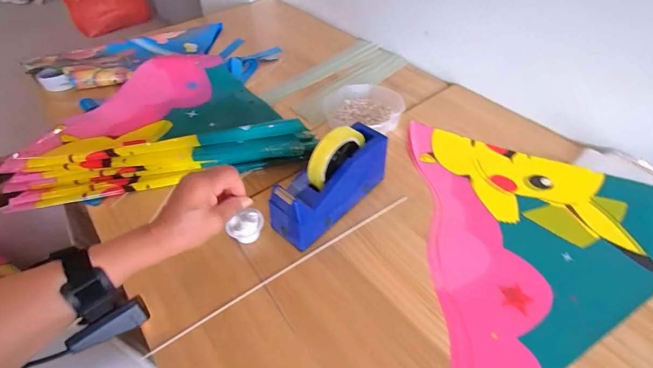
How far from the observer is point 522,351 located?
39.9 cm

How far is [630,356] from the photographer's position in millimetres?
394

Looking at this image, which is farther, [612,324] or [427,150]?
[427,150]

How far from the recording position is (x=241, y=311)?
438mm

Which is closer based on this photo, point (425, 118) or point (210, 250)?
point (210, 250)

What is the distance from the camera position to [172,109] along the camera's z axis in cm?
73.5

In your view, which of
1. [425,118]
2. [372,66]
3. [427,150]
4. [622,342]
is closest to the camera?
[622,342]

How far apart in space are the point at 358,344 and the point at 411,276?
11.6cm

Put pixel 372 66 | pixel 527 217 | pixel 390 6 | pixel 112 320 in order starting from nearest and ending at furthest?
pixel 112 320 < pixel 527 217 < pixel 372 66 < pixel 390 6

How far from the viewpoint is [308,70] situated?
866 millimetres

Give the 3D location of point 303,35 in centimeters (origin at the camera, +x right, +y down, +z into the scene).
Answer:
(-7.9, -51.2, 116.7)

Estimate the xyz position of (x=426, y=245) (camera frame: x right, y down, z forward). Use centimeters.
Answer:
(14.8, 9.1, 50.1)

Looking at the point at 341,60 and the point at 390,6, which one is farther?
the point at 390,6

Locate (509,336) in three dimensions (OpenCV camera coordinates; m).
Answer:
(0.222, 0.185, 0.410)

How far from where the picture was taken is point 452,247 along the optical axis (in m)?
0.497

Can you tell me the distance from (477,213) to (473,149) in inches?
6.17

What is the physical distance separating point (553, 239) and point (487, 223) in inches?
3.69

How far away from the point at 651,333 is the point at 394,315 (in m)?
0.310

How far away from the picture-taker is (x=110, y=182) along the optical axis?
23.60 inches

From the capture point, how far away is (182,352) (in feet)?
1.325

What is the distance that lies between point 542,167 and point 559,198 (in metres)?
0.071

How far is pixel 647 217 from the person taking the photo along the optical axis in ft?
1.718

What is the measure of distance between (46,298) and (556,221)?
65.0 cm
